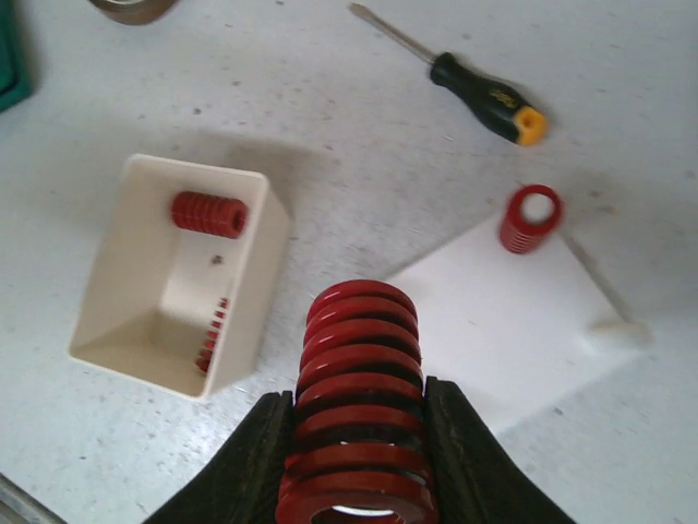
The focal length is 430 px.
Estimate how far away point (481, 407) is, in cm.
27.5
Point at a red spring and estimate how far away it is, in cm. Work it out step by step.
Pixel: (197, 212)
Endpoints: (205, 232), (211, 196)
Size in pixels = √((211 − 205)² + (232 − 196)²) = 36 px
Physical size ≈ 2.8 cm
Distance from the camera = focal length × physical size ÷ size in pixels = 430 × 2.8 ÷ 36 = 33.4 cm
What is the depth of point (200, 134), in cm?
36.9
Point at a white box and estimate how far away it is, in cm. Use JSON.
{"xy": [160, 278], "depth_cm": 34.0}
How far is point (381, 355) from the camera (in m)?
0.09
